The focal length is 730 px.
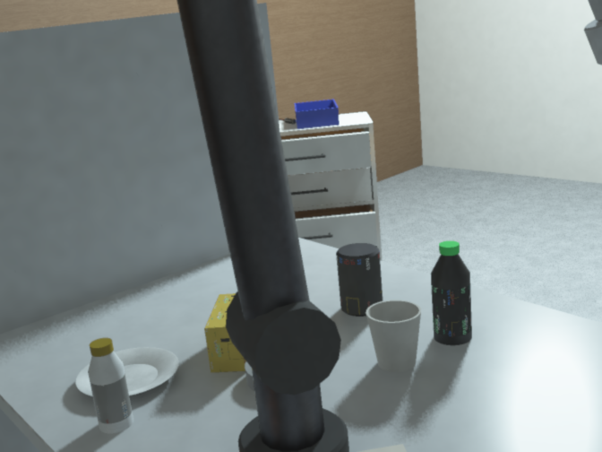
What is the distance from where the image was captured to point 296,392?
0.80 metres

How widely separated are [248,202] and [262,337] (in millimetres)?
144

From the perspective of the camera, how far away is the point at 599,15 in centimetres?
93.6

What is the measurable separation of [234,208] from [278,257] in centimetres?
7.0

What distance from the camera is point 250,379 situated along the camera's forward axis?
1051 millimetres

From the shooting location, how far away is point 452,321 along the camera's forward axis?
1.11 meters

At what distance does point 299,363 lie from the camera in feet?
2.61

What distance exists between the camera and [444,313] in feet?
3.66

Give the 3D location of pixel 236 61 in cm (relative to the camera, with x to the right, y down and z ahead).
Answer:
(-6.2, -15.8, 70.6)

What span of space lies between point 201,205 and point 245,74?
0.87 m

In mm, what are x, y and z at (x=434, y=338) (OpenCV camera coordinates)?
(208, 175, 1148)

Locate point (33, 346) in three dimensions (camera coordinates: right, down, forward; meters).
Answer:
(-0.465, 0.210, 1.265)

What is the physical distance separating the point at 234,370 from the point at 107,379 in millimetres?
218

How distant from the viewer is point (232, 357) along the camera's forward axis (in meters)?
1.10

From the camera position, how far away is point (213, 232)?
1599 mm

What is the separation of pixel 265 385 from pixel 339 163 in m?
1.89

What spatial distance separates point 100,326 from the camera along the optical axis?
4.328 ft
